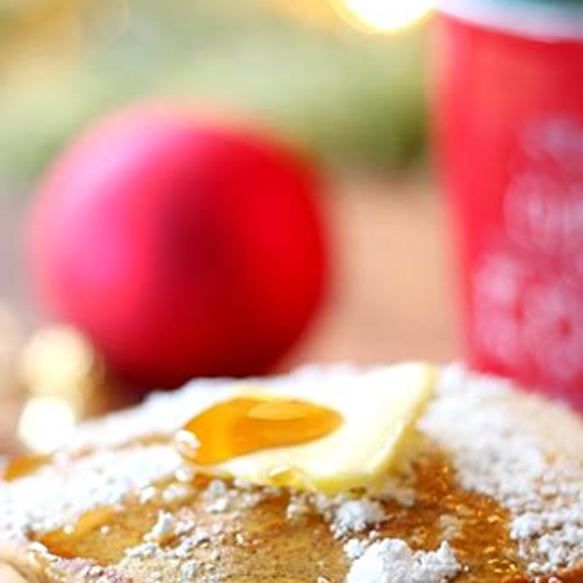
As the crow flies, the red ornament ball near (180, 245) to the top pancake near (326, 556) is 240 millimetres.
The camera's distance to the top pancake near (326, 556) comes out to 411 millimetres.
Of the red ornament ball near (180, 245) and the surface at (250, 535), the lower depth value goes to the surface at (250, 535).
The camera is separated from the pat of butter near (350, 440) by 434 millimetres.
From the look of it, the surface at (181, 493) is 433 millimetres from the camera.
